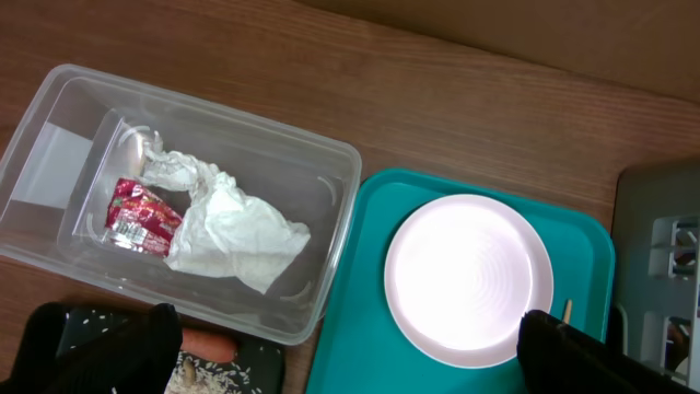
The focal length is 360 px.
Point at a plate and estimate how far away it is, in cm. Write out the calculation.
Position in the image: (467, 268)
Endpoints: (416, 346), (517, 212)
Apparent size = √((517 − 416)² + (346 − 212)²) = 168 px
Actual size ≈ 18.8 cm
Distance from the camera = focal length × actual size ÷ apparent size = 360 × 18.8 ÷ 168 = 40.3 cm
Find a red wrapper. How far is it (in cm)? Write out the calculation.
Position in the image: (142, 223)
Endpoints: (133, 249), (152, 192)
Apparent size = √((152 − 133)² + (249 − 192)²) = 60 px
Actual size ≈ 6.7 cm
Distance from the camera = focal length × actual size ÷ apparent size = 360 × 6.7 ÷ 60 = 40.2 cm
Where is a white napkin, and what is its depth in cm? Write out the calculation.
Position in the image: (236, 240)
Endpoints: (175, 269), (234, 181)
Apparent size = √((234 − 175)² + (269 − 181)²) = 106 px
Actual size ≈ 10.6 cm
Distance from the camera = focal length × actual size ÷ apparent size = 360 × 10.6 ÷ 106 = 36.0 cm
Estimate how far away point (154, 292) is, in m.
0.368
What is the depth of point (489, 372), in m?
0.392
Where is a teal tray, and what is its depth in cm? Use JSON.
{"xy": [368, 361], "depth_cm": 39.3}
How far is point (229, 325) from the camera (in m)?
0.338
